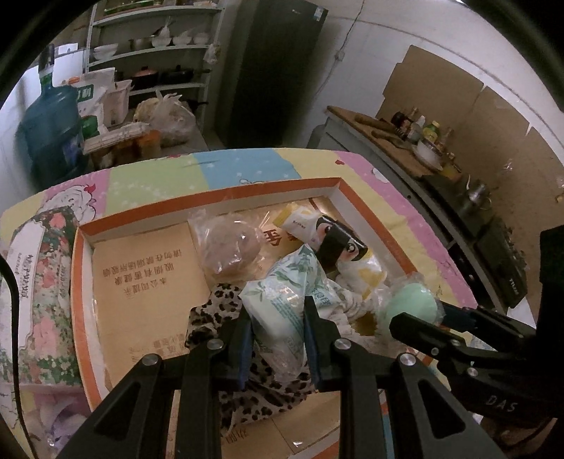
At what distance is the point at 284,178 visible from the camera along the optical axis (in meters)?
0.28

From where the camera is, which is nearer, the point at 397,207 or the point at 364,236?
the point at 364,236

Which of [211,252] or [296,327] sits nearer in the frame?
[296,327]

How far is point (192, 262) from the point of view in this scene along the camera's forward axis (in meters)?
0.17

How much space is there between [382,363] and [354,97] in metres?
1.75

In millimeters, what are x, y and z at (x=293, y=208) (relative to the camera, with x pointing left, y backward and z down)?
(-12, -192, -34)

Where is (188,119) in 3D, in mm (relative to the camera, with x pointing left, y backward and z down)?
(377, -724, -522)

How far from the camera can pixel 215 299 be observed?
0.14 metres

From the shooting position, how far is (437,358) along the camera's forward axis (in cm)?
8.8

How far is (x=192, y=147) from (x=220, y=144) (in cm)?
108.5

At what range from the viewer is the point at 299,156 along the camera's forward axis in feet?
1.11

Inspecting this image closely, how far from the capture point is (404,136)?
96.1cm

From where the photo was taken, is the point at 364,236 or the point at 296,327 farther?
the point at 364,236

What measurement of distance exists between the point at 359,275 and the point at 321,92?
191.9 cm

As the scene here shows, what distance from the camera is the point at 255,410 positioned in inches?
4.02

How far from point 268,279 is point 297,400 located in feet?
0.28

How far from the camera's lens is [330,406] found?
128 mm
